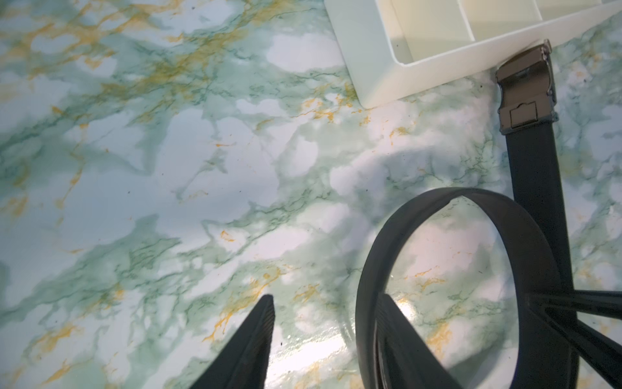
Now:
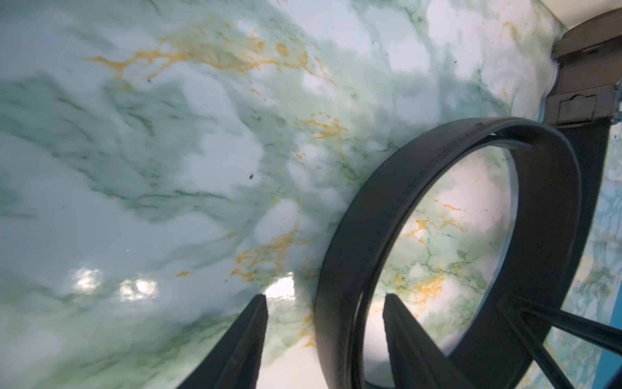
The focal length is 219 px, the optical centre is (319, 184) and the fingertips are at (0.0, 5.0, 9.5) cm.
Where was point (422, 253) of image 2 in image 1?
[416, 317]
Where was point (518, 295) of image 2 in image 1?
[535, 292]
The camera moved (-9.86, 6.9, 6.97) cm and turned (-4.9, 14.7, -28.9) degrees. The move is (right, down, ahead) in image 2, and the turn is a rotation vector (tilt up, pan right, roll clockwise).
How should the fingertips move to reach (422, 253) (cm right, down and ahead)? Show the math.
In image 1: (416, 317)
Lens distortion: small
Corrected for the turn = (416, 317) rotated by (4.9, -14.7, 28.9) degrees = (290, 303)
Disparity in x = 290 - 422 = -132 px
Pixels from centre = 290 - 319 = -29 px
Depth = (focal length * move right - pixels from centre * move ahead) / disparity = (219 * (-9.86) - (-29) * 6.97) / (-132) = (-2159.34 - (-202.13)) / (-132) = -1957.21 / (-132) = 14.8 cm
Right of the camera: about 7.0 cm
Down from the camera: about 4.4 cm
Offset = (right, down, depth) - fingertips = (7.0, 4.4, 14.8) - (0.0, 5.0, 9.5) = (7.0, -0.6, 5.3) cm
Would closing now pinch that exact spot? no
